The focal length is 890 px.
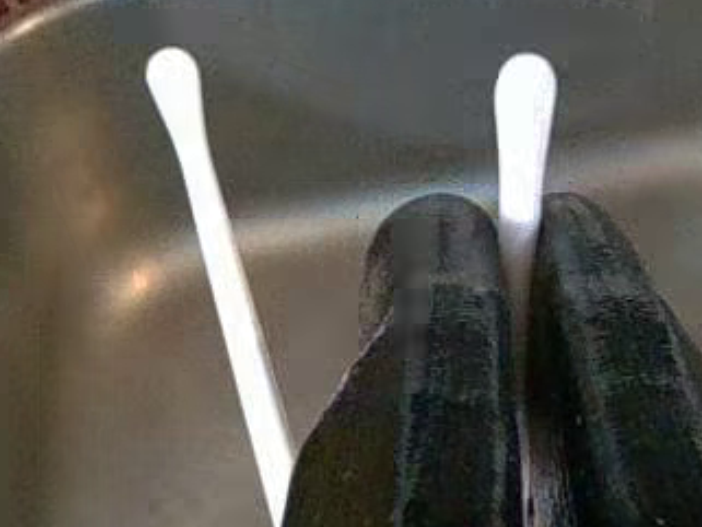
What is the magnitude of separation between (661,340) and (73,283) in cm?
32.3

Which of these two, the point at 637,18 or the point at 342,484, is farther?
the point at 637,18

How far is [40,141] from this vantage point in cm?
33.1

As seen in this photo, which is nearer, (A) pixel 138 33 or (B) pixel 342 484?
(B) pixel 342 484

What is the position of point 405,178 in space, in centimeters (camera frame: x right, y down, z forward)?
(2.6, -4.1, 42.2)

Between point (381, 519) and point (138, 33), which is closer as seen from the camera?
point (381, 519)

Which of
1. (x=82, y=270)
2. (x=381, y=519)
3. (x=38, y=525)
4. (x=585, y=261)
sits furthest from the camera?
(x=82, y=270)

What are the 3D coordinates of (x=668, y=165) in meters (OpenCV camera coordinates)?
(0.160, -0.050, 0.431)

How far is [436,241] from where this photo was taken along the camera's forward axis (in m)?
0.083

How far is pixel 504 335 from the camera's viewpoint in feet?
0.235

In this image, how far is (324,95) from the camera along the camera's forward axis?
384 millimetres

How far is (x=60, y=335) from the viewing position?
13.98 inches

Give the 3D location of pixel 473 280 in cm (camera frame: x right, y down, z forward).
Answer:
(1.1, 0.1, 7.6)

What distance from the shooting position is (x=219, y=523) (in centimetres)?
34.5

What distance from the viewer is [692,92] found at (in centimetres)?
40.8

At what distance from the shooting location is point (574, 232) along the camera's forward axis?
8.3 centimetres

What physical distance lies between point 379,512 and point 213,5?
12.38 inches

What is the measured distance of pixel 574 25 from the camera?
1.224ft

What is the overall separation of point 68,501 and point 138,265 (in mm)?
104

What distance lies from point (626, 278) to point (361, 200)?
13.71 inches

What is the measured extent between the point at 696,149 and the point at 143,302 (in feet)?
0.901

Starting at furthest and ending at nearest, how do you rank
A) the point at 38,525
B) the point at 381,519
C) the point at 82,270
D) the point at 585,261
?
1. the point at 82,270
2. the point at 38,525
3. the point at 585,261
4. the point at 381,519
